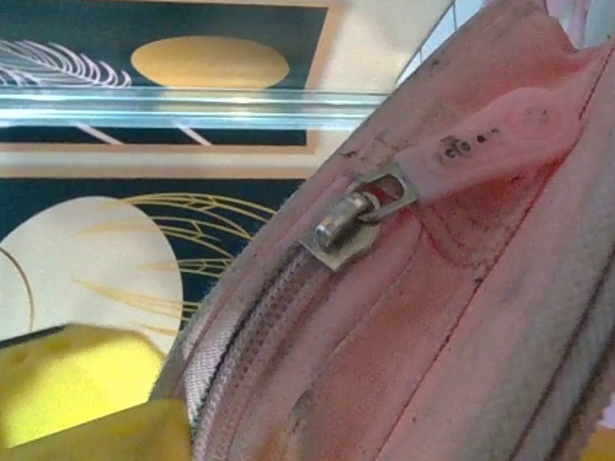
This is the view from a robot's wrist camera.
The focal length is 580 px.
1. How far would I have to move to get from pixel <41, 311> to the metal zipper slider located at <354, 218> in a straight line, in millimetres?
about 716 millimetres
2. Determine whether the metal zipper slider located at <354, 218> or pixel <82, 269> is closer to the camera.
the metal zipper slider located at <354, 218>
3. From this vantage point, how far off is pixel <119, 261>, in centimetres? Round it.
about 73 centimetres
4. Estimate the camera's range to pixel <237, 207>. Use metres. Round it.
about 0.76 metres
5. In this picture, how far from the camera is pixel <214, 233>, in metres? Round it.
about 0.75 metres
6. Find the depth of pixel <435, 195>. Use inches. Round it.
about 4 inches
